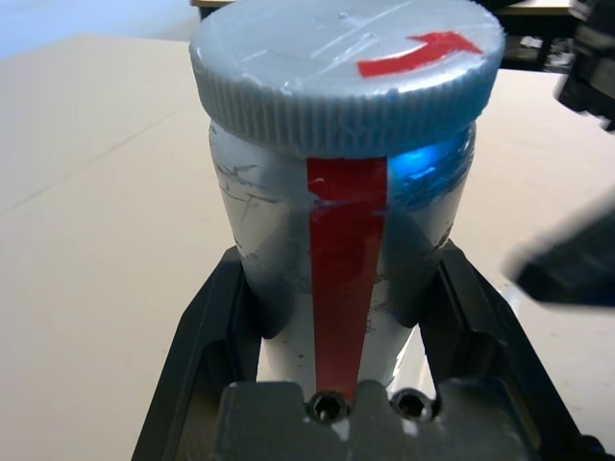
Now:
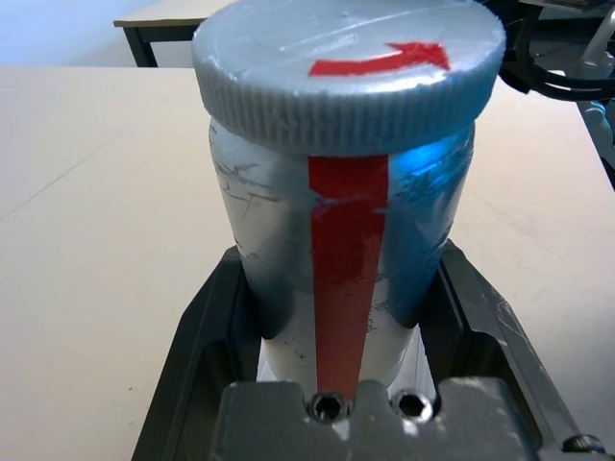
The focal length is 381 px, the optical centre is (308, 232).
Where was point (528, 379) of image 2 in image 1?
on the gripper
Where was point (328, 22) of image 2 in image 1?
moved
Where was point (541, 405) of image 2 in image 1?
on the gripper
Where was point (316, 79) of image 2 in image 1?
moved
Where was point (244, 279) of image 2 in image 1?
on the gripper
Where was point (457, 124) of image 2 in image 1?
on the gripper
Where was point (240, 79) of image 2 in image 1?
moved
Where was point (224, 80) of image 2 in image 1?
on the gripper
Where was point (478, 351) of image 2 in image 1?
on the gripper
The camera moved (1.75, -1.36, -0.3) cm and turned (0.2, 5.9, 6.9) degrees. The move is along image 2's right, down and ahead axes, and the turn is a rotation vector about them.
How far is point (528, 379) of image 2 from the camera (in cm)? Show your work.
Match in image 1: it moves with the camera, so can't triangulate
Depth ~ 6.7 cm
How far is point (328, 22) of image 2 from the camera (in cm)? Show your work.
Match in image 1: it moved, so can't triangulate
Depth ~ 6.5 cm
